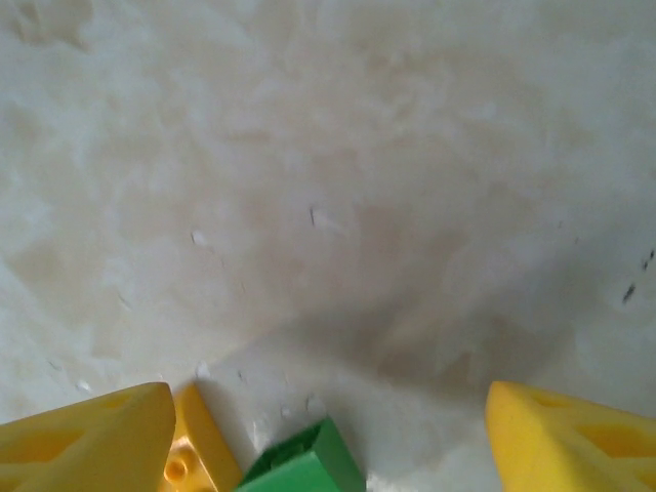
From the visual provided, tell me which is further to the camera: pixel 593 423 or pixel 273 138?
pixel 273 138

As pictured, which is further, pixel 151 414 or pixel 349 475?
pixel 349 475

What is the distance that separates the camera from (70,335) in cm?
17.3

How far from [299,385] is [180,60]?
148 millimetres

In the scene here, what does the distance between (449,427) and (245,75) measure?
0.534 ft

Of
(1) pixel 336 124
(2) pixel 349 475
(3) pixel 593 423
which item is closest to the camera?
(3) pixel 593 423

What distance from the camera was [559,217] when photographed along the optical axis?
0.148 metres

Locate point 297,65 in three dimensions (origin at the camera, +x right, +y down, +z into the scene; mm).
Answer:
(-13, -77, 168)

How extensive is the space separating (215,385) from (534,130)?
0.522ft

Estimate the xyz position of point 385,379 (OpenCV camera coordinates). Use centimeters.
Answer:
(2.2, 4.9, 15.2)

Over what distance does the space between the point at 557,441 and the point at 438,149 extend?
114mm

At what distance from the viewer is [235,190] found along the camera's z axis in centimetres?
16.7

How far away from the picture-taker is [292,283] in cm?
16.1

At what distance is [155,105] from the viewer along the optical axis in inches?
6.94

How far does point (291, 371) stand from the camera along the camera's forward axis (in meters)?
0.158

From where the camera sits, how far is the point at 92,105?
0.181 metres

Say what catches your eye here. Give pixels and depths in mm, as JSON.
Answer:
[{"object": "yellow lego", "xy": [197, 457], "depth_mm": 141}, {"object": "green lego", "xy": [303, 467], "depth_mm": 124}]

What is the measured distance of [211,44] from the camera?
0.174 m
